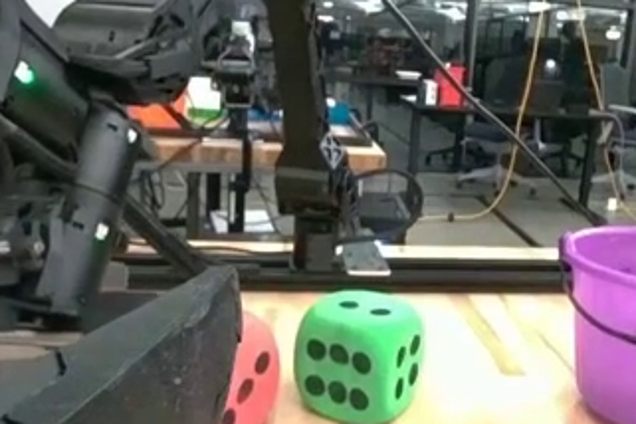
[request] From the camera's view, to sweep the red die located at (258, 367) away from the gripper, do you sweep to the left?
[reply] yes
[request] If a gripper meant to grasp the leftmost of the green die located at (359, 335) or the red die located at (258, 367) in the image slipped onto the other one, which did it end up grasping?
[reply] the green die
